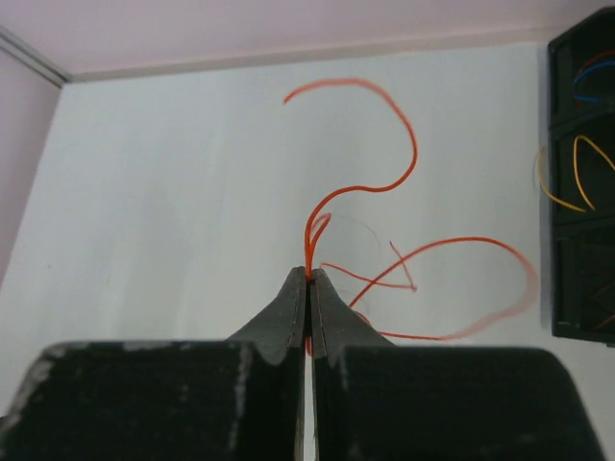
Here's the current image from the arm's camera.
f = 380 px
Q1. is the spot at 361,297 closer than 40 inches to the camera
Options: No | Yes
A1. Yes

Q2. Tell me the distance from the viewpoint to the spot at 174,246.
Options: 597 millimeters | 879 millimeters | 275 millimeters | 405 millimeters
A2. 597 millimeters

